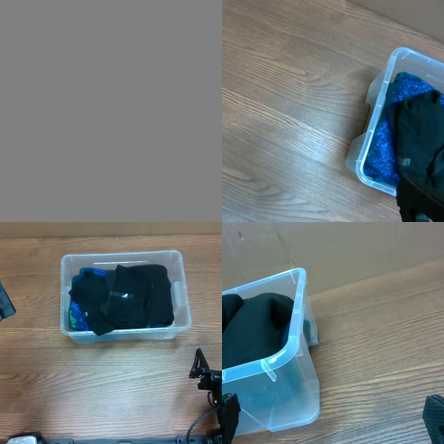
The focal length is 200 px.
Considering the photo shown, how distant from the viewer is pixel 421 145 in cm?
37.0

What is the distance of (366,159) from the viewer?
0.382 m

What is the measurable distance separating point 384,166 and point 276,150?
0.231 metres

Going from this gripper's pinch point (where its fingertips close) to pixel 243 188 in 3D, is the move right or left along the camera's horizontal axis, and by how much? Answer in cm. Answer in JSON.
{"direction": "left", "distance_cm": 17.8}

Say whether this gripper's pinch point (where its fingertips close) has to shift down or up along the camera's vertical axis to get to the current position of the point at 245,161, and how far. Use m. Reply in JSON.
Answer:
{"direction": "down", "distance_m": 0.079}

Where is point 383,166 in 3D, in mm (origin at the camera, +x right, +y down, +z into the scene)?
(90, 101, 381)

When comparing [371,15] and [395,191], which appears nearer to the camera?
[395,191]

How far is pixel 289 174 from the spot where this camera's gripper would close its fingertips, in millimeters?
373

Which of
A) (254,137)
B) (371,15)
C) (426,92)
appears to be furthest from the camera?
(371,15)

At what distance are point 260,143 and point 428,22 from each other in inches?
21.18

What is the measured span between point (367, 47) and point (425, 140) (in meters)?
0.304

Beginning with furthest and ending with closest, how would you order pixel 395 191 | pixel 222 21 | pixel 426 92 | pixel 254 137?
pixel 222 21, pixel 254 137, pixel 426 92, pixel 395 191

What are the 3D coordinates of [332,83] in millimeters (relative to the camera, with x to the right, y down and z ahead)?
(-3, -70, 517)

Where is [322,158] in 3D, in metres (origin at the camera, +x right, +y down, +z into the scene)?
(-0.027, 0.111, 0.468)

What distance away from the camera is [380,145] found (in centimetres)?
38.7

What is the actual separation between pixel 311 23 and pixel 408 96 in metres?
0.317

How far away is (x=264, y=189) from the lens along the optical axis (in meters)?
0.420

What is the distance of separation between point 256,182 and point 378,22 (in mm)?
530

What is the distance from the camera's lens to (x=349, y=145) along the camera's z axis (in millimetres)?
491

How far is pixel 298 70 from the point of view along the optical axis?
502mm

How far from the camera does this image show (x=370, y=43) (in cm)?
57.1

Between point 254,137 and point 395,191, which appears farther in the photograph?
point 254,137

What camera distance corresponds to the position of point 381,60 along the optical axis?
0.567 m

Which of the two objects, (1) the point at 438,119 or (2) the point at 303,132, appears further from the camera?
(2) the point at 303,132

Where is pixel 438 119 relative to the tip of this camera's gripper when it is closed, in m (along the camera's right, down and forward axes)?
(0.194, -0.019, 0.279)

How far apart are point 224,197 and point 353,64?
1.458 feet

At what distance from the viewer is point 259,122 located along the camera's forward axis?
449mm
